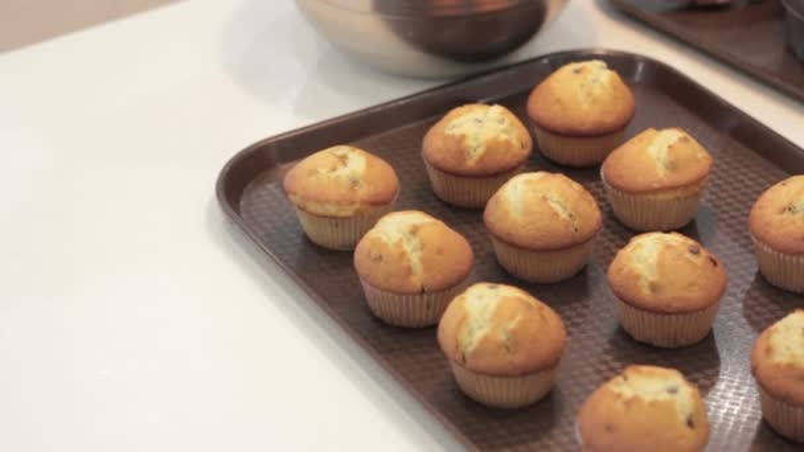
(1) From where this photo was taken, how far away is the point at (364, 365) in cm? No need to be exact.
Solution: 103 cm.
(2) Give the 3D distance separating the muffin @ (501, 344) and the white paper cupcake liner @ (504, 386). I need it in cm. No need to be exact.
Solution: 2 cm.
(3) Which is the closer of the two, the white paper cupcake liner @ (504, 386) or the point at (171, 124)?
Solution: The white paper cupcake liner @ (504, 386).
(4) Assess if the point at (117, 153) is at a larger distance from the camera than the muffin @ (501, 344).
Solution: Yep.
